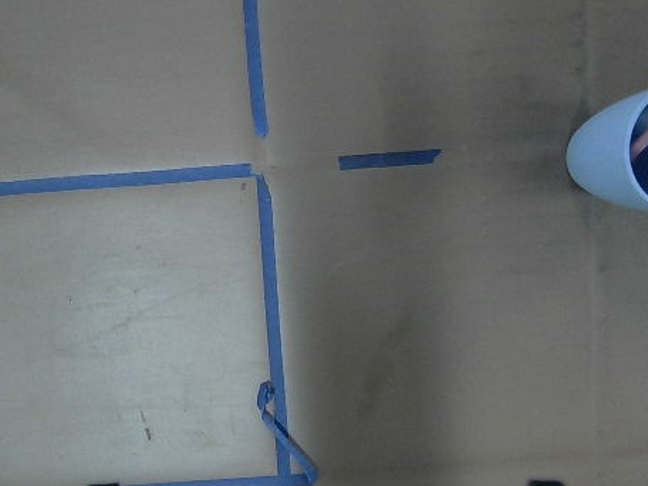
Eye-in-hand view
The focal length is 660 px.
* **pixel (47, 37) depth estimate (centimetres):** 46.0
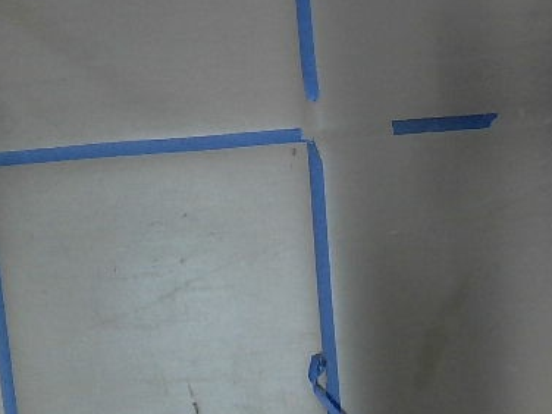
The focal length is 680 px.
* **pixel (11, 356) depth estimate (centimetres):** 51.9
